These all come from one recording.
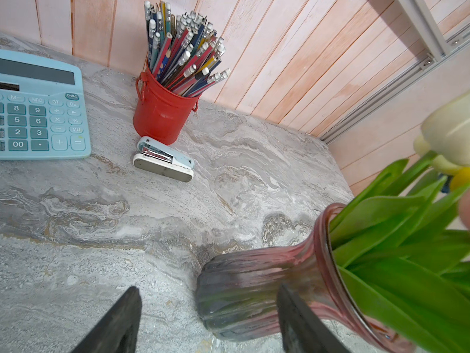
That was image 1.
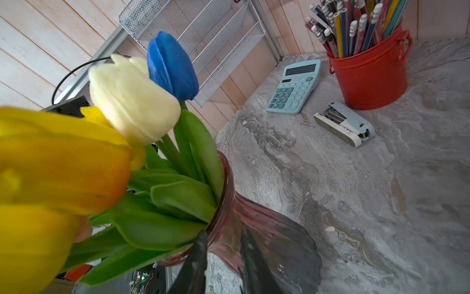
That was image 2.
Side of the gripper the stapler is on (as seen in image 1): left
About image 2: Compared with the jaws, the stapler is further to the right in the image.
